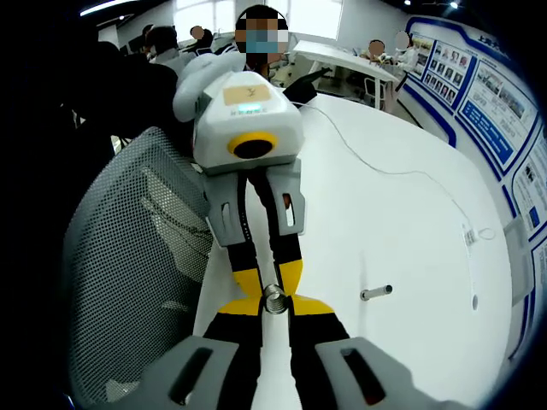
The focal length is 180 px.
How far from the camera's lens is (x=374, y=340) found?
0.178 meters

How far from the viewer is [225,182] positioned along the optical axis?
0.453ft

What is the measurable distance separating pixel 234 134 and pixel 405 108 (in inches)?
164.37

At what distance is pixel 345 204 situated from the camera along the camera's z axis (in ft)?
0.965

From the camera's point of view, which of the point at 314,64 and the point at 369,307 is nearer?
the point at 369,307

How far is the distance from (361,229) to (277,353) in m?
0.223

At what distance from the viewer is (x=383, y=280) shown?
0.226 metres

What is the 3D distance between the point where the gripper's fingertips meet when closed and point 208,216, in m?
0.082

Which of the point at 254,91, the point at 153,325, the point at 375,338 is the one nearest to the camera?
the point at 254,91

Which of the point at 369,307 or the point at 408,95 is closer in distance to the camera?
the point at 369,307

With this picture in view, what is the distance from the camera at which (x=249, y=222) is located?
266 mm

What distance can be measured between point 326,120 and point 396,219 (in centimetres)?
32.1

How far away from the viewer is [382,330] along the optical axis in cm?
18.4

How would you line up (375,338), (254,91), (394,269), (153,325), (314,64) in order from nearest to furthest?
(254,91), (153,325), (375,338), (394,269), (314,64)

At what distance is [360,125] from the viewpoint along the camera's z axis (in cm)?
44.6

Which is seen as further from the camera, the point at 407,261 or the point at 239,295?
the point at 407,261

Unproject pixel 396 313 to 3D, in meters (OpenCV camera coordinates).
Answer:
(0.182, 0.158, 0.197)

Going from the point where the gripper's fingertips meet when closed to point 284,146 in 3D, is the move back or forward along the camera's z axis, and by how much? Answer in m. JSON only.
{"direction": "back", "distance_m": 0.018}

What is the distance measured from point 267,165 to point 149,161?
0.465 ft

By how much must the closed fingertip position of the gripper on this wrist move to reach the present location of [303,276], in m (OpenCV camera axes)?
(0.032, 0.027, 0.103)

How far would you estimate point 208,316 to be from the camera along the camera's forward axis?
0.626 feet

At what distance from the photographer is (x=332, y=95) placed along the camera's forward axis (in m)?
2.175

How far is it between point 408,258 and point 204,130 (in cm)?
33.6

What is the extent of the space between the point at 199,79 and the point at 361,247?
282mm

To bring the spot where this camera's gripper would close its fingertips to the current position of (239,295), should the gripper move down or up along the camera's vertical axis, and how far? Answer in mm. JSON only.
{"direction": "down", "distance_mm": 47}

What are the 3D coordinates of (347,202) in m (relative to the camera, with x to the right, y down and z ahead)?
(0.122, -0.015, 0.297)

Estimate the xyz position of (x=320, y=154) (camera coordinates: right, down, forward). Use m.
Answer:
(0.090, -0.118, 0.357)
